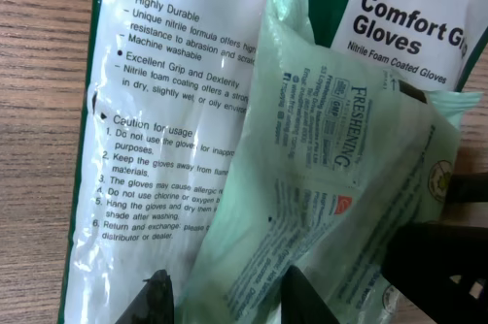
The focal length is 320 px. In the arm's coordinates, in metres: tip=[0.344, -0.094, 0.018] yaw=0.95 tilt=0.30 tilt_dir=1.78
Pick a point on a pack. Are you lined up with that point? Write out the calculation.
Pack: at (424, 37)
Spot straight below the gripper: (232, 286)
Offset right in the image ~ 0.071 m
Offset up in the image ~ 0.076 m
Image right, in the arm's axes = (cos(yaw), sin(yaw)) = (cos(0.95), sin(0.95)) = (0.582, 0.813)
Image up, in the arm's axes = (-sin(yaw), cos(yaw)) = (-0.813, 0.582)
Move = offset right * image right + offset up * image up = 0.071 * (0.582, 0.813) + 0.076 * (-0.813, 0.582) = (-0.020, 0.102) m
New position = tip + move = (0.344, -0.094) + (-0.020, 0.102) = (0.324, 0.008) m
Length of the move = sqrt((-0.020)**2 + 0.102**2) = 0.104 m
Lined up (within 0.02 m)? 0.104 >= 0.02, so no
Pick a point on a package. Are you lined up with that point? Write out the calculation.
Package: at (342, 165)
Spot straight below the gripper: (232, 286)
Offset right in the image ~ 0.028 m
Offset up in the image ~ 0.038 m
Image right, in the arm's axes = (cos(yaw), sin(yaw)) = (cos(0.95), sin(0.95)) = (0.582, 0.813)
Image up, in the arm's axes = (-sin(yaw), cos(yaw)) = (-0.813, 0.582)
Move = offset right * image right + offset up * image up = 0.028 * (0.582, 0.813) + 0.038 * (-0.813, 0.582) = (-0.015, 0.045) m
New position = tip + move = (0.344, -0.094) + (-0.015, 0.045) = (0.329, -0.049) m
Length of the move = sqrt((-0.015)**2 + 0.045**2) = 0.047 m
Lined up (within 0.02 m)? 0.047 >= 0.02, so no
